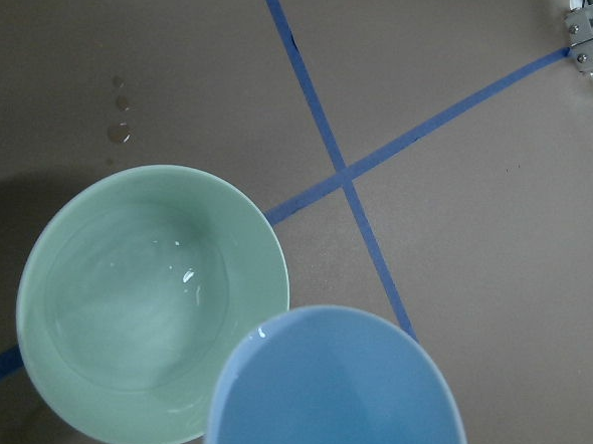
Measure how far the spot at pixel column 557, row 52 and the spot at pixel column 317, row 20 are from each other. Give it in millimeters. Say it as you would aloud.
three hundred twenty-six millimetres
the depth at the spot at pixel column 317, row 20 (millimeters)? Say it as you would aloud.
three hundred twenty-one millimetres
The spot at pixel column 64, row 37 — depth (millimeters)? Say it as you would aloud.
two hundred twenty-nine millimetres
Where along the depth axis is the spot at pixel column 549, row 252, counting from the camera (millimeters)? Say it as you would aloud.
four hundred sixty-two millimetres
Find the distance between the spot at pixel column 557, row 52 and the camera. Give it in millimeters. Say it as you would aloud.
five hundred two millimetres
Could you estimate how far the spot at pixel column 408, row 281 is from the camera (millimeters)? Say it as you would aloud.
three hundred fifty millimetres
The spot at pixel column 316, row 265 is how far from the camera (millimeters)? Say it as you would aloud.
three hundred four millimetres
